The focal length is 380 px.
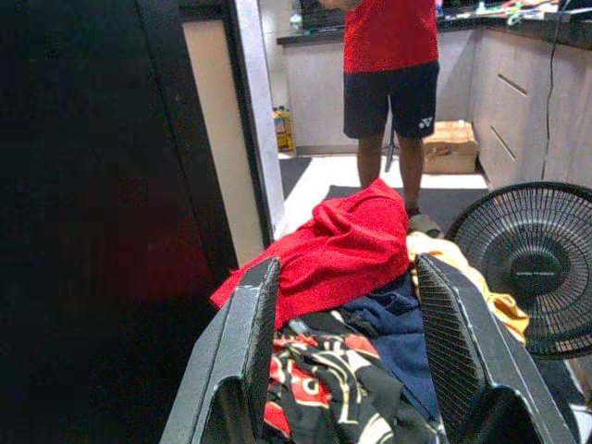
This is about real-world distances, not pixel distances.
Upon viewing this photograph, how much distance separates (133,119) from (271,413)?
1.188 ft

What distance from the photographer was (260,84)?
4.361 feet

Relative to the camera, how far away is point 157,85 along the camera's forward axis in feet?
1.61

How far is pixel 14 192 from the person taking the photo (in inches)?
12.21

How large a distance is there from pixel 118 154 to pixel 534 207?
67.0 cm

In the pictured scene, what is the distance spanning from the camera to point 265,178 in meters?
1.39

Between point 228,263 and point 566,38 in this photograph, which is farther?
point 566,38

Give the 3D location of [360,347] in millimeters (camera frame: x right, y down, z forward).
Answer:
(70, 143, 425)

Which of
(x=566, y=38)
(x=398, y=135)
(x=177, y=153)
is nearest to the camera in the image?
(x=177, y=153)

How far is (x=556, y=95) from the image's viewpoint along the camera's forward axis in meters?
1.07

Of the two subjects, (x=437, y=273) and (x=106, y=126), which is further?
(x=106, y=126)

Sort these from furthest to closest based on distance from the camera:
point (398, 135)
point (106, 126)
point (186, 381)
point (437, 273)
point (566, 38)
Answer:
1. point (398, 135)
2. point (566, 38)
3. point (106, 126)
4. point (437, 273)
5. point (186, 381)

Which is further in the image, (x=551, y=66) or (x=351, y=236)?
(x=551, y=66)

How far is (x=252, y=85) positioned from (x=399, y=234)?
0.93 meters

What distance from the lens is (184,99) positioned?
550 millimetres

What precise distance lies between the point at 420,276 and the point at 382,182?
0.48 m

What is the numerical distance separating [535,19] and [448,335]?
1.46 meters

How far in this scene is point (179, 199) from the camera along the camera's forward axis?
1.788 ft

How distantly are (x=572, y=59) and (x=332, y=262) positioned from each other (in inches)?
38.07

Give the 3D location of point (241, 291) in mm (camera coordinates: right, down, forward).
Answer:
(-13, 16, 86)

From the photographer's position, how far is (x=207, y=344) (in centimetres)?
7.6

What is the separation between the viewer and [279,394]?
381 mm

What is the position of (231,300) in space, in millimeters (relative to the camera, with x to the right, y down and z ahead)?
(-15, 18, 87)
